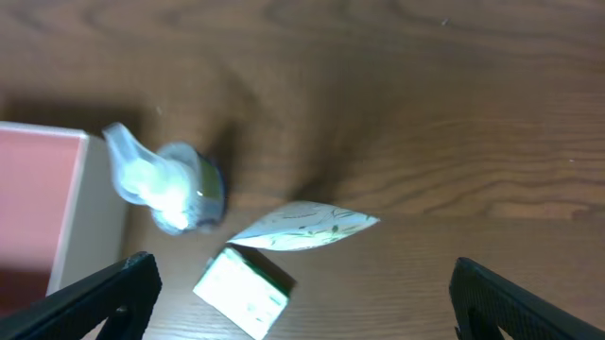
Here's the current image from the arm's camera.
The bottle, left of the hand or right of it?
left
Determine the axial distance between the fingertips and the bottle.
I'd say 13.2 centimeters.
